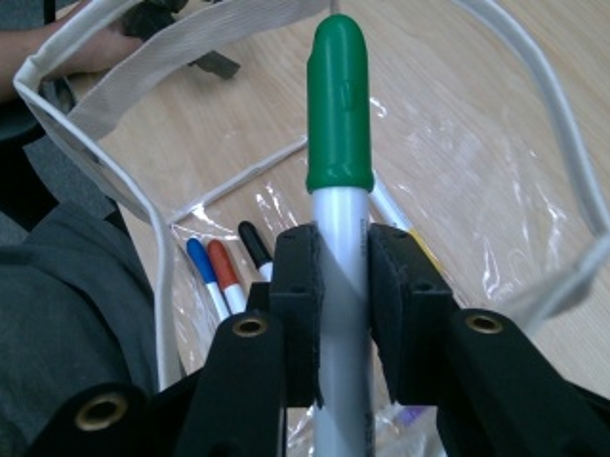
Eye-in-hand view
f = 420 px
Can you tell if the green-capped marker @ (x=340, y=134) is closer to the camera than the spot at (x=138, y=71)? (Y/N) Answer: Y
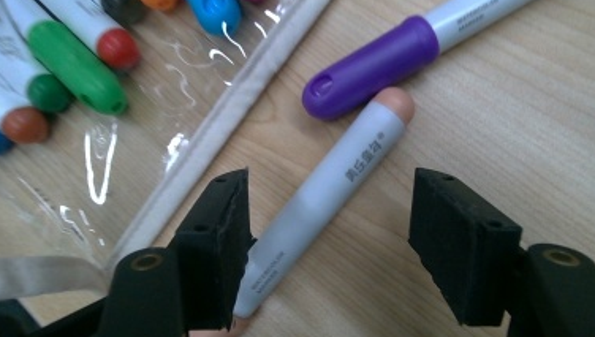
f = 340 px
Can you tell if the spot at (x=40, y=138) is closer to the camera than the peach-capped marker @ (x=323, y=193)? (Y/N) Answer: N
